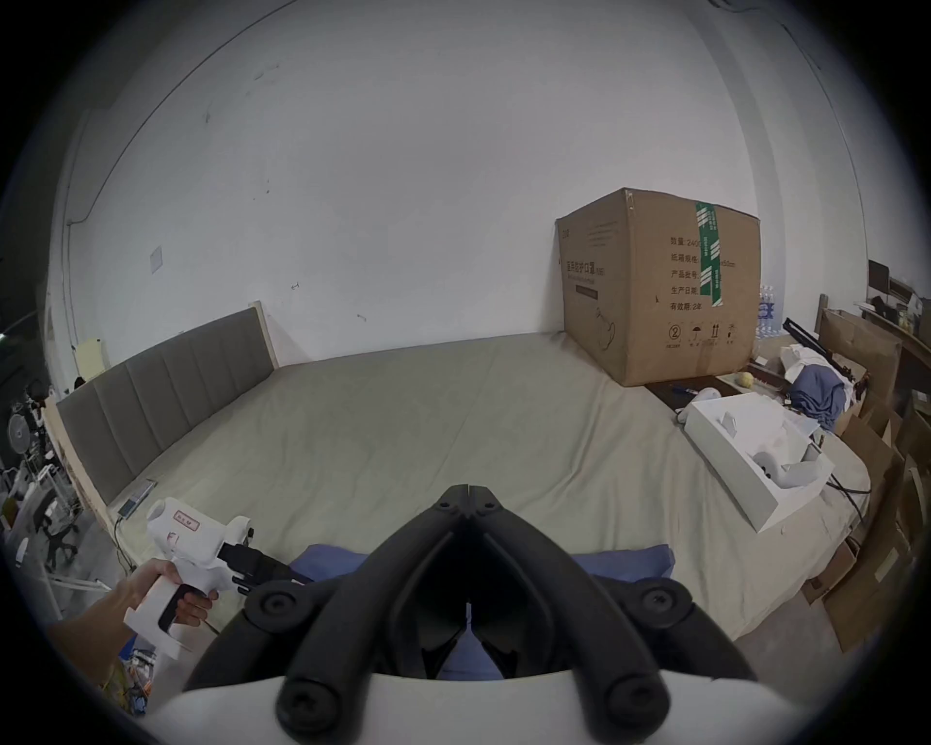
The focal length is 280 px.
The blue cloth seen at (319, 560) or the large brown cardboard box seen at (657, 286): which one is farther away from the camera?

large brown cardboard box

